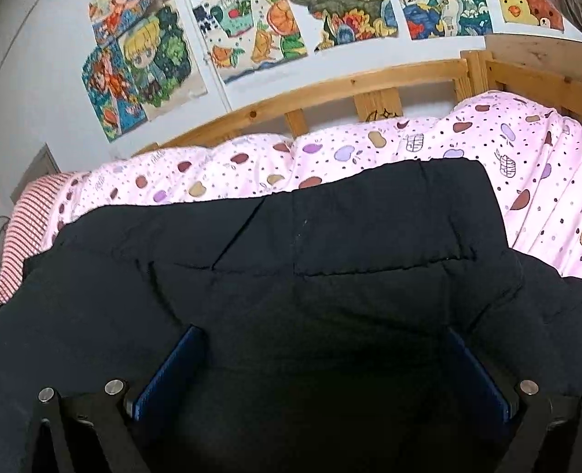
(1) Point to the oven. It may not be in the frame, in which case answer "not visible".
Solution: not visible
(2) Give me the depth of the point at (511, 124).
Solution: 0.165 metres, roughly.
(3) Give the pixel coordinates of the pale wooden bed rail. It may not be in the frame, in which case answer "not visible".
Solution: (364, 78)
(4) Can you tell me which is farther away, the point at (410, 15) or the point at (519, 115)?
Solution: It would be the point at (410, 15).
